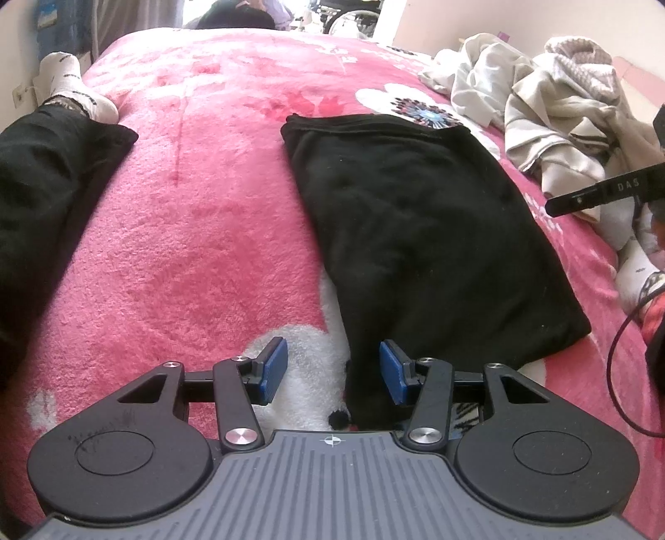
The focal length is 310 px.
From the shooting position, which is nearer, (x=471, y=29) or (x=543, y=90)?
(x=543, y=90)

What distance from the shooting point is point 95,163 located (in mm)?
192

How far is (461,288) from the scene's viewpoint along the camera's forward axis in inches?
8.08

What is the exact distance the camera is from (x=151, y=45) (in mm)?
410

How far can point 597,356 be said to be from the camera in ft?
0.694

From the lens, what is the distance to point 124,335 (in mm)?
141

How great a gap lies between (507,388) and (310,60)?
1.916 feet

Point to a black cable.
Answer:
[609, 366]

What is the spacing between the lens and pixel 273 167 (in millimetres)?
250

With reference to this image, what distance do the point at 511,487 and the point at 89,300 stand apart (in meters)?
0.212

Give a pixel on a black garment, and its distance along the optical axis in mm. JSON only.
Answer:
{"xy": [416, 216], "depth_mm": 232}

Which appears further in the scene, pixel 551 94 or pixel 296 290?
pixel 551 94

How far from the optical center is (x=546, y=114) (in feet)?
1.357

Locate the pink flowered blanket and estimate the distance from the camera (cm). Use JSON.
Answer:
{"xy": [200, 233], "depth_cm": 19.4}

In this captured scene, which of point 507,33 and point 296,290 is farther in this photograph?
point 507,33

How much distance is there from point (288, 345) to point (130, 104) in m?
0.361

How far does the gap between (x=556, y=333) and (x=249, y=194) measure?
264mm

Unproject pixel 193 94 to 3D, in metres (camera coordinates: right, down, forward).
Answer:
(-0.179, -0.226, 0.317)

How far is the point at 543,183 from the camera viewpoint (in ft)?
1.214

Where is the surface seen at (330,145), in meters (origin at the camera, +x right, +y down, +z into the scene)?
(-0.004, -0.115, 0.265)
